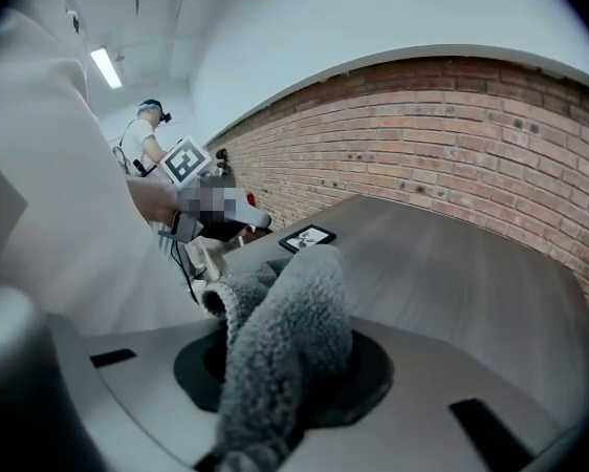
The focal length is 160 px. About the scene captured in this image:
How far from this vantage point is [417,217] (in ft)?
1.939

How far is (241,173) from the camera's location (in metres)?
2.146

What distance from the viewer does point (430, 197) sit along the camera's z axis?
613 millimetres

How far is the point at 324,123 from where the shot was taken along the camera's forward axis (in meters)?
0.883

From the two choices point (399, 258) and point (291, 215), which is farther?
point (291, 215)

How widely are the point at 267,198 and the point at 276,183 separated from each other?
0.987 feet

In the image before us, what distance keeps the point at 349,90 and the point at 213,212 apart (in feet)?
3.232

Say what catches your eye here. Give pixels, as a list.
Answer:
- cloth (299,303)

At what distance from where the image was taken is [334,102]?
2.499 feet

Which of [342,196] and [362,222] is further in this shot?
[342,196]

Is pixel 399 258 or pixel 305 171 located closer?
pixel 399 258

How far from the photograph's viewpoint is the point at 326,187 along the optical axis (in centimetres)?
109.6

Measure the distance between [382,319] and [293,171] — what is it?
1.262 metres

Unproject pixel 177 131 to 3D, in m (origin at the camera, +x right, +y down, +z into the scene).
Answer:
(-2.569, -2.300, 2.593)

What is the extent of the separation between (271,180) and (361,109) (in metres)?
1.112

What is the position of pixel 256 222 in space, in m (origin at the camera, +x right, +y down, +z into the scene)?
(-0.061, -0.021, 0.245)

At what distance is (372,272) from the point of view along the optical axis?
14.87 inches

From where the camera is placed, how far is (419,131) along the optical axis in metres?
0.526
